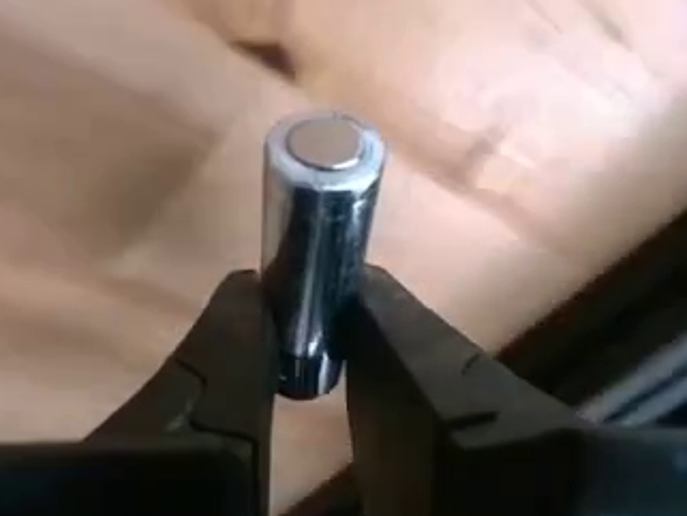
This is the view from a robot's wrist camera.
| true width of the silver battery seen at [324, 150] | 1.3 cm |
